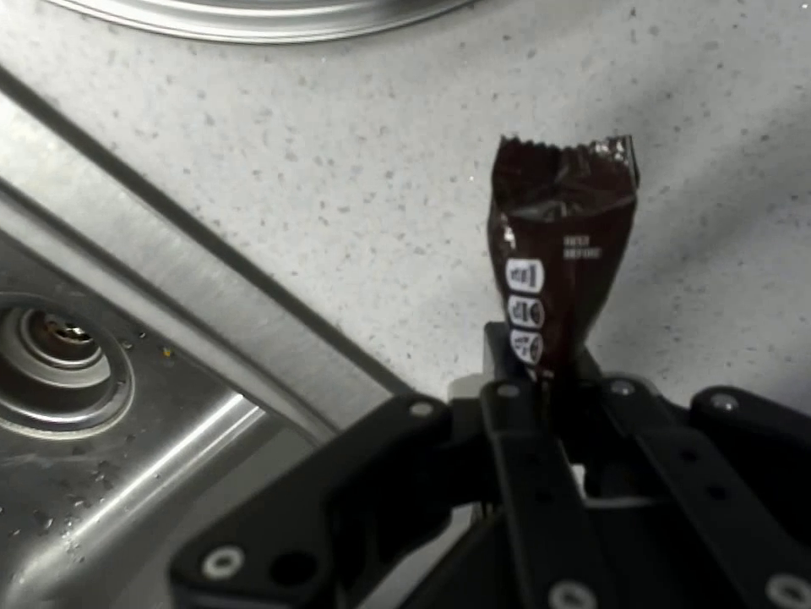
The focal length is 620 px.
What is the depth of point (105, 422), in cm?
42.0
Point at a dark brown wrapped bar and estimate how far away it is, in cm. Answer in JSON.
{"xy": [561, 224], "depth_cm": 12.5}
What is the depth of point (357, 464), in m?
0.10
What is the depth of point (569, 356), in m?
0.14
